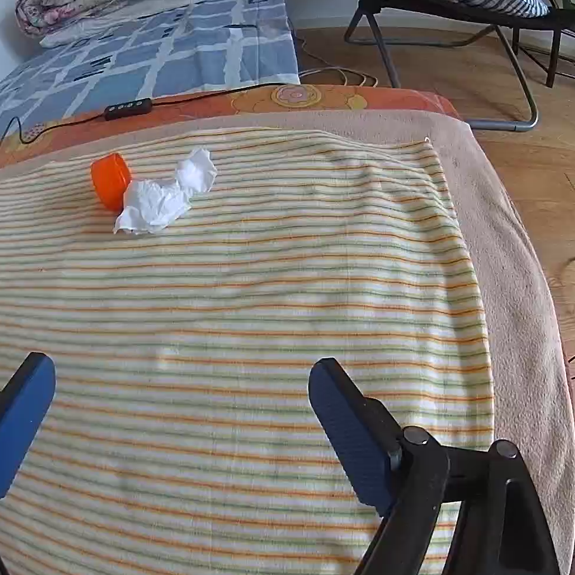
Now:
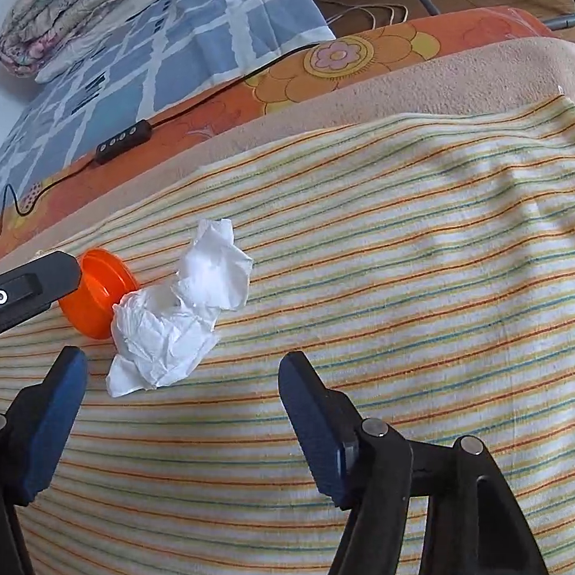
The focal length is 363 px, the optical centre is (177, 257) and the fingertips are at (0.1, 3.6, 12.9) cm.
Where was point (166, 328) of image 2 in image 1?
[164, 192]
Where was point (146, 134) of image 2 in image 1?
[148, 108]
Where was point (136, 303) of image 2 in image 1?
[147, 180]
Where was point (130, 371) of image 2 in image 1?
[135, 215]
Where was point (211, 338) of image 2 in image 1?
[186, 206]
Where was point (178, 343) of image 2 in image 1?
[169, 202]
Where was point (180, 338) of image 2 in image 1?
[171, 199]
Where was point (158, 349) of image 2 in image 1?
[157, 203]
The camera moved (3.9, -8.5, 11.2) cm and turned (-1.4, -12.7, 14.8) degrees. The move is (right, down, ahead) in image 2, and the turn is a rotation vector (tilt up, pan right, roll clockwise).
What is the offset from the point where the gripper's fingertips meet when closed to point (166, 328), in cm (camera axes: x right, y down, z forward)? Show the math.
In image 1: (164, 192)
Lens distortion: small
Corrected for the turn = (164, 192) rotated by (1.4, 12.7, -14.8) degrees = (227, 177)
Shift in y = 177 - 328 = -151 px
Pixels from centre = 177 - 257 = -80 px
Depth = (focal length · move down - pixels from centre · move ahead) / shift = (363 · (-8.5) - (-80) · 11.2) / (-151) = (-3085.5 - (-896)) / (-151) = -2189.5 / (-151) = 14.5 cm
Right of the camera = (x - centre x) · depth / focal length = (166 - 177) · 14.5 / 363 = -0.4 cm
Down from the camera = (y - centre y) · depth / focal length = (328 - 257) · 14.5 / 363 = 2.8 cm
From the fingertips = (right, down, depth) - fingertips = (-0.4, 2.8, 14.5) - (0.1, 3.6, 12.9) = (-0.5, -0.8, 1.6) cm
Is that point where the fingertips would close? no
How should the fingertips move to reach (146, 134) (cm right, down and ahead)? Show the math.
In image 1: (148, 108)
Lens distortion: too large to triangulate
Depth ≈ 32.9 cm
Right of the camera ≈ -2.9 cm
Down from the camera ≈ -11.6 cm
From the fingertips = (right, down, depth) - fingertips = (-2.9, -11.6, 32.9) - (0.1, 3.6, 12.9) = (-3.0, -15.2, 20.0) cm
Is that point where the fingertips would close? no
